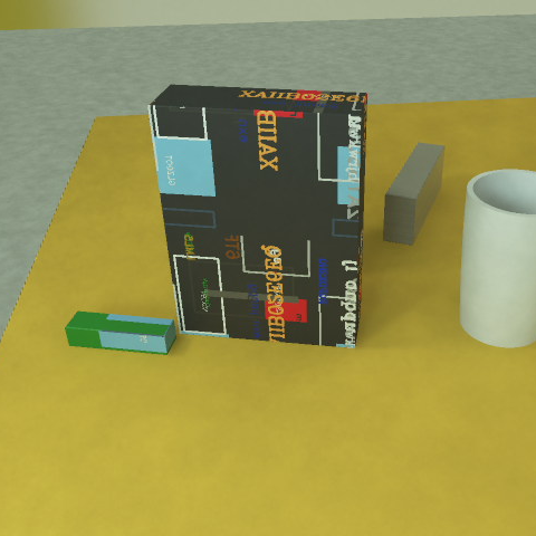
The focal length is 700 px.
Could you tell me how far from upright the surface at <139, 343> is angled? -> approximately 0°
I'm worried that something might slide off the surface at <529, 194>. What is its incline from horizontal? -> approximately 89°
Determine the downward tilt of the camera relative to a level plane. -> approximately 32°
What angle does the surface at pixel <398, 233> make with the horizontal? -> approximately 90°
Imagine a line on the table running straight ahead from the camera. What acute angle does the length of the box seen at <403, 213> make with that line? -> approximately 25°
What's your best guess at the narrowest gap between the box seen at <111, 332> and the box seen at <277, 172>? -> approximately 6 millimetres
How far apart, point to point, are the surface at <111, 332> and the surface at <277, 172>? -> approximately 193 millimetres
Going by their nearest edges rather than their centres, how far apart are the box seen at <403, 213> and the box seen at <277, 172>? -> approximately 132 millimetres
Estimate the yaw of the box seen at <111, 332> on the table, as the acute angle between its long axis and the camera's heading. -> approximately 76°
